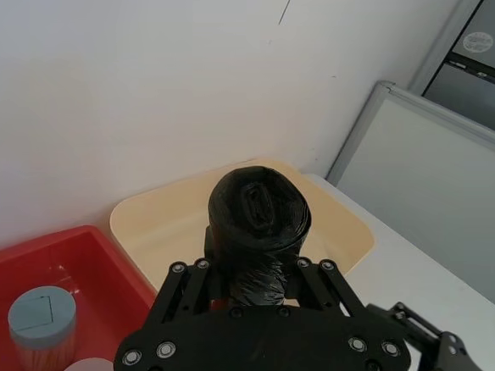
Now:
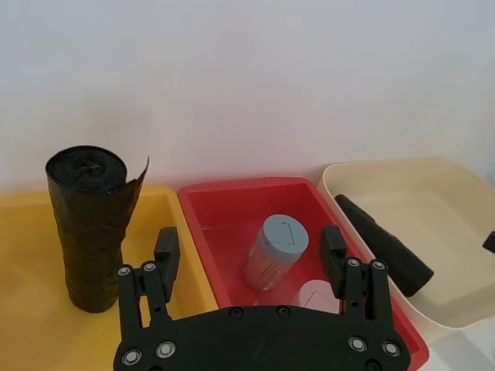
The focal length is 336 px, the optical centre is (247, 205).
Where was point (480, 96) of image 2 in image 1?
[262, 96]
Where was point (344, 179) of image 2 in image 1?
[148, 209]
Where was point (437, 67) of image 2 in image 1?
[198, 79]
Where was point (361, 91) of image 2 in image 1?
[115, 121]
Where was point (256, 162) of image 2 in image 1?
[12, 225]
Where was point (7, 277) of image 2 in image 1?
out of view
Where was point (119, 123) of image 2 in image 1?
out of view
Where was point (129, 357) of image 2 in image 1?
on the gripper
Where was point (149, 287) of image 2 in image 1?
on the gripper
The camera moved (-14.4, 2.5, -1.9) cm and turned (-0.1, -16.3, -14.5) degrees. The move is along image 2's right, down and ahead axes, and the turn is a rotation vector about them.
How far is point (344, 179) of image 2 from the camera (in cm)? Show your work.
Match in image 1: (148, 209)
Lens distortion: small
With the camera's turn undone = (148, 209) rotated by (0.1, 16.3, 14.5) degrees = (247, 196)
Disparity in x = 247 - 344 = -97 px
Pixels from centre = 247 - 247 = 0 px
Depth = (focal length × move right - pixels from centre × move ahead) / disparity = (336 × (-14.4) - 0 × (-1.9)) / (-97) = (-4838.4 - 0) / (-97) = -4838.4 / (-97) = 49.9 cm
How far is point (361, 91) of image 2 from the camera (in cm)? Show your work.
Match in image 1: (115, 121)
Lens distortion: small
With the camera's turn undone = (115, 121) rotated by (0.1, 16.3, 14.5) degrees = (239, 108)
Disparity in x = 239 - 361 = -122 px
Pixels from centre = 239 - 247 = -8 px
Depth = (focal length × move right - pixels from centre × move ahead) / disparity = (336 × (-14.4) - (-8) × (-1.9)) / (-122) = (-4838.4 - 15.2) / (-122) = -4853.6 / (-122) = 39.8 cm
